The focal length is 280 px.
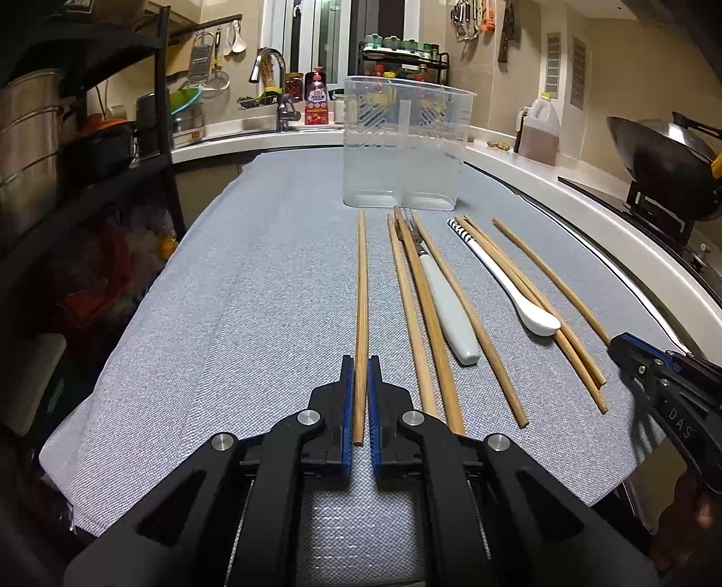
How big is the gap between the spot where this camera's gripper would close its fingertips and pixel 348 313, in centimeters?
4.4

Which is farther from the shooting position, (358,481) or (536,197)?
(536,197)

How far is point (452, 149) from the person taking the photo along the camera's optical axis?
0.29 m

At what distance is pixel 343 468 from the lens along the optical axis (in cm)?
6.3

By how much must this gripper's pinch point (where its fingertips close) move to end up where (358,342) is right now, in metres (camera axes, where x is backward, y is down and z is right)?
(-0.017, -0.008, -0.002)

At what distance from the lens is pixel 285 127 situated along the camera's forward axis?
99.4cm

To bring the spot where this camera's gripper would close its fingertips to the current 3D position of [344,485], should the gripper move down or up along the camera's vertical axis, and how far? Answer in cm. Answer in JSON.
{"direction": "down", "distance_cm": 3.8}

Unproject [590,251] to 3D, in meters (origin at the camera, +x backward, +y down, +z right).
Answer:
(-0.266, -0.054, 0.297)

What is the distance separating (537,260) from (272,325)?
9.53 inches

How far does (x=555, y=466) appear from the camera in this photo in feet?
0.28

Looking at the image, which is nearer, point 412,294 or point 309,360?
point 309,360

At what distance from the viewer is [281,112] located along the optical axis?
36.79 inches

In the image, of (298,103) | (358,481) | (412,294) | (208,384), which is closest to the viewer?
(358,481)

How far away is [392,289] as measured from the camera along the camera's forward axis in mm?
189

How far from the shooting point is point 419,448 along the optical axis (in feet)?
0.23

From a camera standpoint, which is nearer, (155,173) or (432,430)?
(432,430)

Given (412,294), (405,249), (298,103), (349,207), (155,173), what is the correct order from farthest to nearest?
(298,103)
(155,173)
(349,207)
(405,249)
(412,294)

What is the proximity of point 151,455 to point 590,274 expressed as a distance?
38.0cm

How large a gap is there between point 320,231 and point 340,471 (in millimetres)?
224

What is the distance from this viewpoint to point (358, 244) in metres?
0.24

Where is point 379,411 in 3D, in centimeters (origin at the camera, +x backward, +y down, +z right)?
(-8.5, 3.8, 0.6)

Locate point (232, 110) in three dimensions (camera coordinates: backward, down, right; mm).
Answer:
(-995, -861, -608)

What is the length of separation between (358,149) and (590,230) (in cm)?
31.9

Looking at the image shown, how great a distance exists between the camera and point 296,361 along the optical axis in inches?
5.34

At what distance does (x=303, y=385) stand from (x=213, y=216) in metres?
0.27

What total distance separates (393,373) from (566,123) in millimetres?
1075

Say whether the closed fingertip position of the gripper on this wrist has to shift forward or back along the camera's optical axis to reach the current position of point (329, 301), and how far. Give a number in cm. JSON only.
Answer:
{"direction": "forward", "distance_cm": 4.5}
